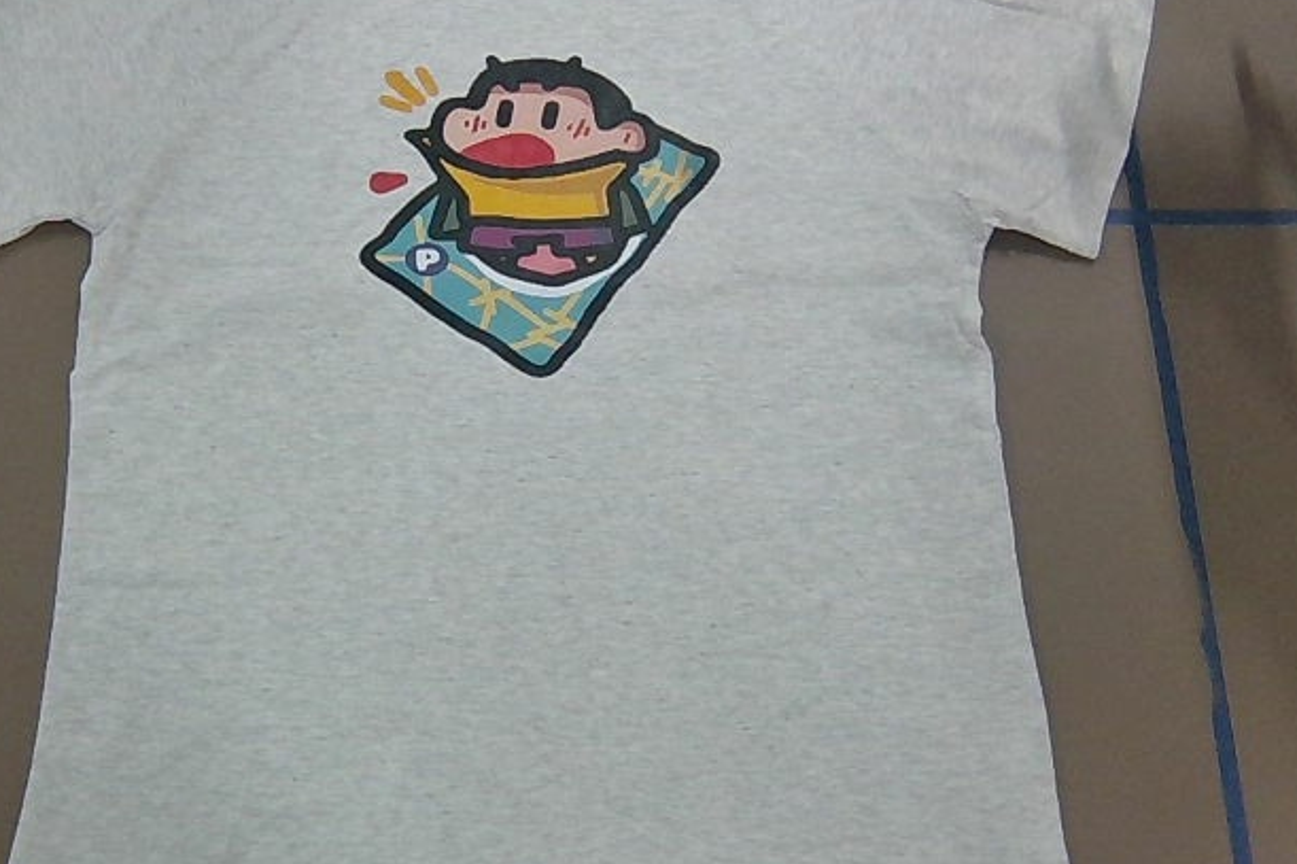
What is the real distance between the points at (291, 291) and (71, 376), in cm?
13.6
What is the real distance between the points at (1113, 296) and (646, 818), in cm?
41.9
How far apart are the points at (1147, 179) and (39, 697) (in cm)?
71.7
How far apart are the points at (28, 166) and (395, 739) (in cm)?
41.2
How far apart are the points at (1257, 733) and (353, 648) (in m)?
0.485
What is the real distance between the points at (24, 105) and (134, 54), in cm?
7.5
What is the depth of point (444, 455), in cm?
84.1
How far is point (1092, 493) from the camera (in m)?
0.843
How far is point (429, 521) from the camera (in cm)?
82.8
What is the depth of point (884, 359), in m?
0.863
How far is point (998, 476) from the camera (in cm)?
83.5
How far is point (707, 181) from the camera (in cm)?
90.5
